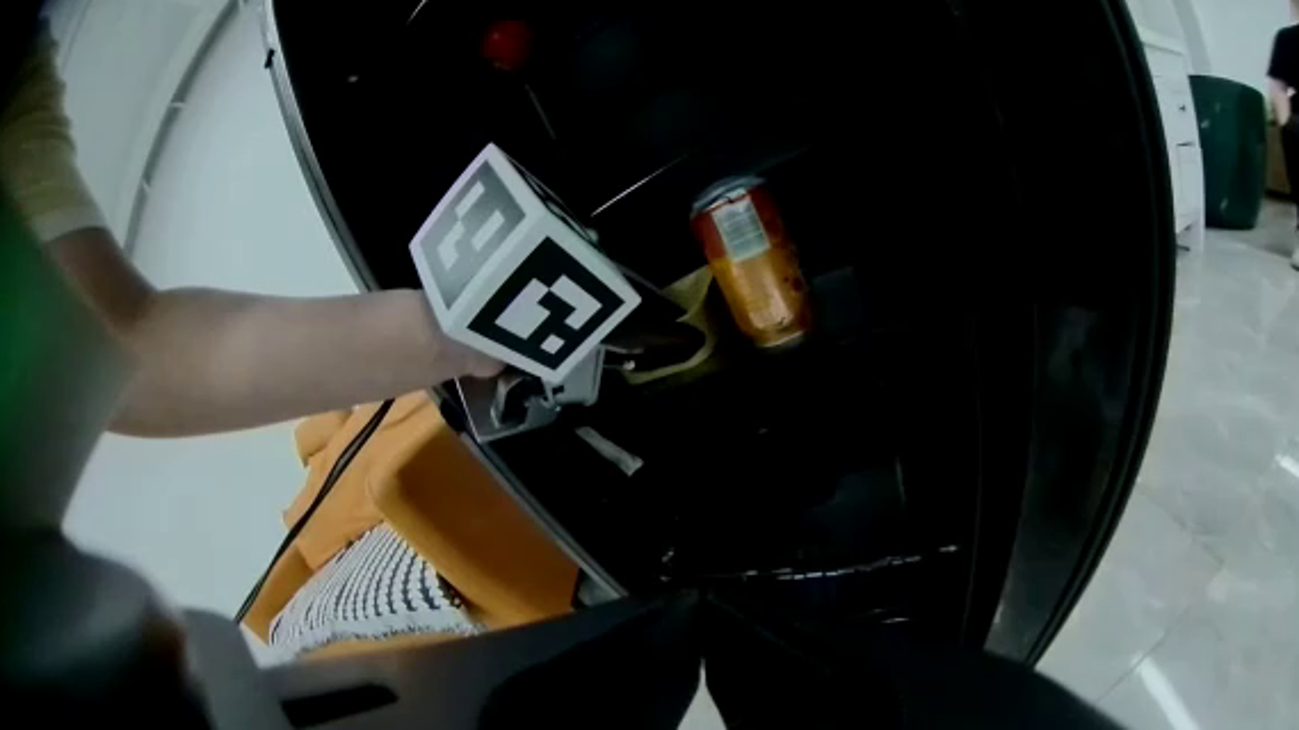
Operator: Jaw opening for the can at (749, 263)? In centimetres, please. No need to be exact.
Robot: 6
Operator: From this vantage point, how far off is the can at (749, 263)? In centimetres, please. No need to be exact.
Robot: 22
